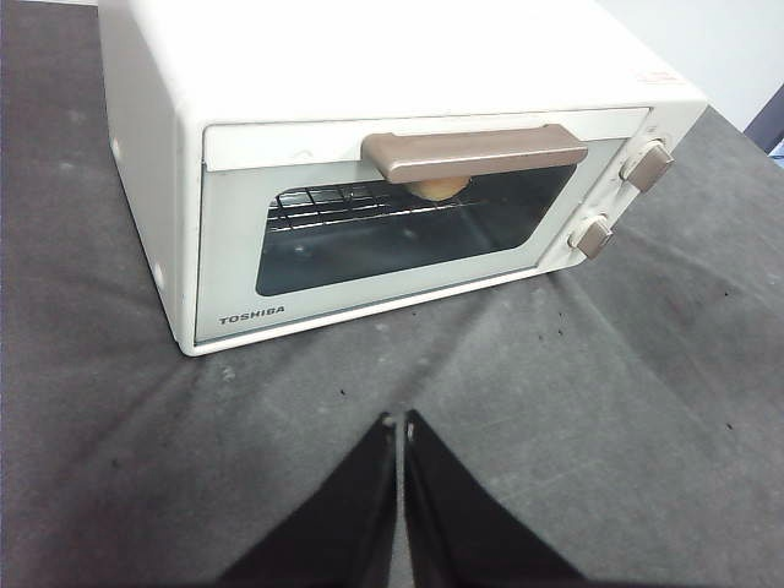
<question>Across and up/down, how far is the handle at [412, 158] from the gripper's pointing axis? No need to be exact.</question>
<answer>Right 5 mm, up 40 mm</answer>
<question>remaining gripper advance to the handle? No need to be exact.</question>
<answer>Roughly 156 mm</answer>
